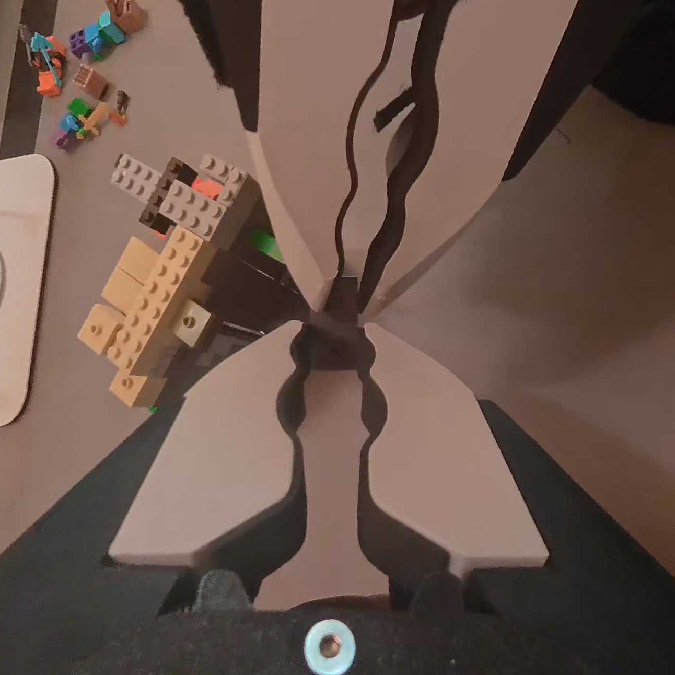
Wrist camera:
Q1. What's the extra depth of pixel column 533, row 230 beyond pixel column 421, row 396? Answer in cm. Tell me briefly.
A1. Around 12.7 cm deeper.

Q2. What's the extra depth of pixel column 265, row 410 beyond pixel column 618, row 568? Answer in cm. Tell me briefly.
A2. Around 2.9 cm deeper.

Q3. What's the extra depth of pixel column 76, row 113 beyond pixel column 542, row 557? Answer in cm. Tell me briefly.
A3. Around 27.7 cm deeper.

